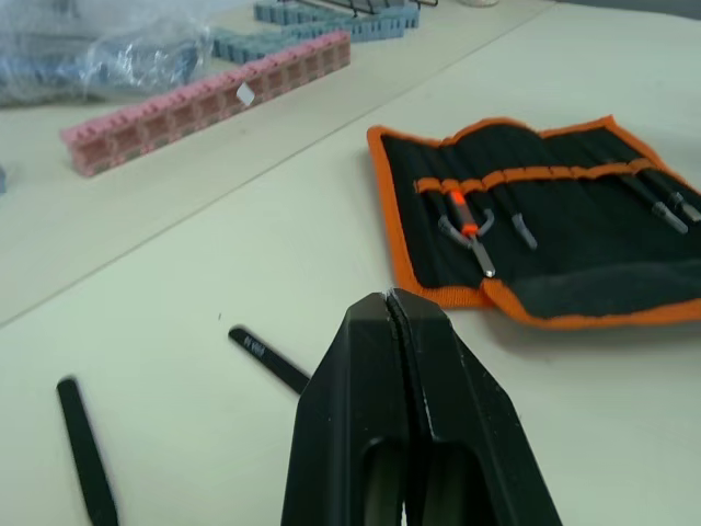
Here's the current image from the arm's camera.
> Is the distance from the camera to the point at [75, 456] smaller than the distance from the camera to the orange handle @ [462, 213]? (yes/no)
Yes.
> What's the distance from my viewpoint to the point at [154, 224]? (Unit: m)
0.287 m.
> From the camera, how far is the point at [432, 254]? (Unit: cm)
23.5 cm.
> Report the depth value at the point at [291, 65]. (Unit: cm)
42.1 cm.
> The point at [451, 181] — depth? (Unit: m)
0.285 m.
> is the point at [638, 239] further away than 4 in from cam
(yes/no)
Yes.
